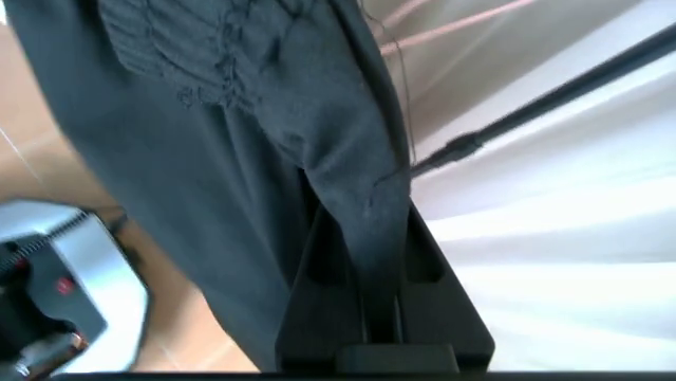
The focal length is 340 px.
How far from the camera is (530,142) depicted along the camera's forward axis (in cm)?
64.8

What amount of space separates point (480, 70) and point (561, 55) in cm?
15.0

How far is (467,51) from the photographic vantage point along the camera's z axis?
63.4 cm

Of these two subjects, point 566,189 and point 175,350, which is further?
point 175,350

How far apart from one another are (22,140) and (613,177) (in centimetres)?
142.0

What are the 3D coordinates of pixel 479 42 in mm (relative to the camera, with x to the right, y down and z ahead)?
(251, -265, 605)

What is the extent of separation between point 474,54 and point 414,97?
0.21 meters

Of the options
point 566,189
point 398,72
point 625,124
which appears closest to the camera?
point 625,124

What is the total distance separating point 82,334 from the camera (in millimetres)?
729

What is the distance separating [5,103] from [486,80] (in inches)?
50.79

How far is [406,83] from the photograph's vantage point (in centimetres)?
81.3

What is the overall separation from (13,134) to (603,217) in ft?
4.78

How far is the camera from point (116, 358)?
72.6 cm

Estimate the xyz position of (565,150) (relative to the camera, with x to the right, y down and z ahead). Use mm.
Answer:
(396, -70, 589)

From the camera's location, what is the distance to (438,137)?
0.84 metres

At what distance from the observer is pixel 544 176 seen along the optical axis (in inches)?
26.05

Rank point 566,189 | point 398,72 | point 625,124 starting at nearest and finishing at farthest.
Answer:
point 625,124, point 566,189, point 398,72

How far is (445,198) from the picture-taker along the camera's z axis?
37.77 inches

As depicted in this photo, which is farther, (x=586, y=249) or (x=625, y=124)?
(x=586, y=249)

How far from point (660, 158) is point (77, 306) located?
1.09 meters

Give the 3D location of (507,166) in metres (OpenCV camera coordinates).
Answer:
(0.364, -0.052, 0.730)

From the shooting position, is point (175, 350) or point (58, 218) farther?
point (175, 350)

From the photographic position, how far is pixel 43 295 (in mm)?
718
